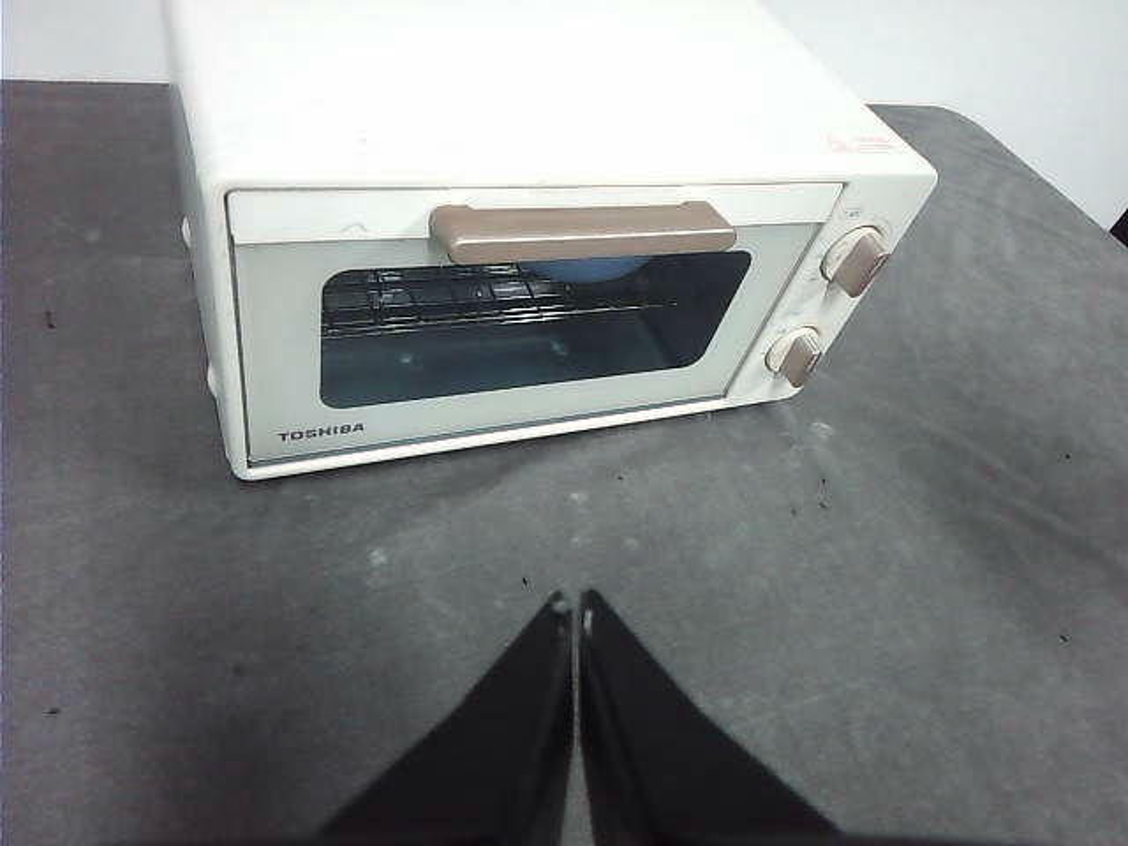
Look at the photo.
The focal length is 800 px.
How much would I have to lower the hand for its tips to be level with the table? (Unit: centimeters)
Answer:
26.8 centimeters
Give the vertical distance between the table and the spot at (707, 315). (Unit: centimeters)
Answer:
10.6 centimeters
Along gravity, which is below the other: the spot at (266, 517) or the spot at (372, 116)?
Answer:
the spot at (266, 517)
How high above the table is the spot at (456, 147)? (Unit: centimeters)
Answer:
20.4 centimeters
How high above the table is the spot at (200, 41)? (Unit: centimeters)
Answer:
20.2 centimeters
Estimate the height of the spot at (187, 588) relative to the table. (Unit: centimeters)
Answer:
0.0 centimeters
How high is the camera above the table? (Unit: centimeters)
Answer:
37.6 centimeters
